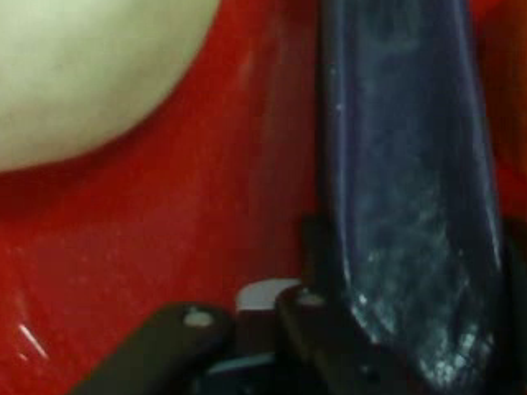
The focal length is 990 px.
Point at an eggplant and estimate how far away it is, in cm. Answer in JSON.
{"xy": [410, 190], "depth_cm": 17.4}
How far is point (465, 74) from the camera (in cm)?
18.3
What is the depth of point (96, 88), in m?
0.206
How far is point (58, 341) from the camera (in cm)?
22.9
